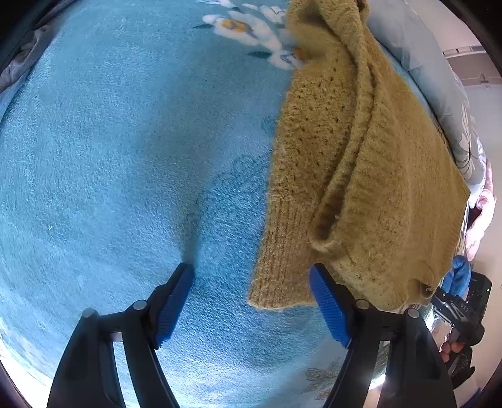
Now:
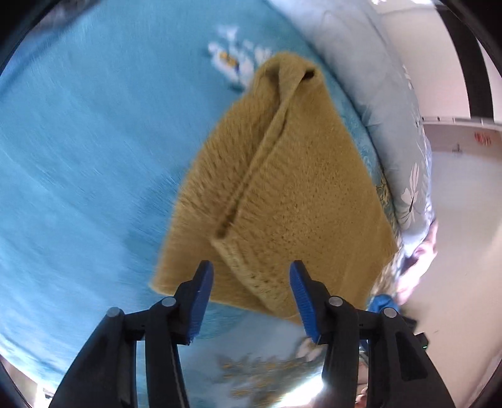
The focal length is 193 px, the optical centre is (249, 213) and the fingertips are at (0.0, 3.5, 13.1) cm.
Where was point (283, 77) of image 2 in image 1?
[331, 13]
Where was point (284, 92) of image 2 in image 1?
[345, 30]
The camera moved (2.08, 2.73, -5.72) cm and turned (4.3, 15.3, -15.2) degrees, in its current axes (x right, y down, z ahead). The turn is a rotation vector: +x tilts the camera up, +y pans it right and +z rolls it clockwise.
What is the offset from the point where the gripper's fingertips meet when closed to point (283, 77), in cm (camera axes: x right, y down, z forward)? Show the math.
In image 1: (331, 13)
Lens distortion: too large to triangulate
Depth ≈ 15.2 cm
Right of the camera ≈ 3.3 cm
Down from the camera ≈ -13.2 cm
From the fingertips = (right, down, depth) - fingertips = (3.3, -13.2, 15.2) - (0.0, 3.5, 13.1) = (3.3, -16.7, 2.1) cm
Between the fingers? no
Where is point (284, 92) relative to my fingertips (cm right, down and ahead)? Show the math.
In image 1: (345, 30)
Lens distortion: too large to triangulate
Depth ≈ 15.6 cm
Right of the camera ≈ 3.3 cm
Down from the camera ≈ -11.5 cm
From the fingertips = (right, down, depth) - fingertips = (3.3, -11.5, 15.6) - (0.0, 3.5, 13.1) = (3.3, -15.0, 2.5) cm
Between the fingers? no
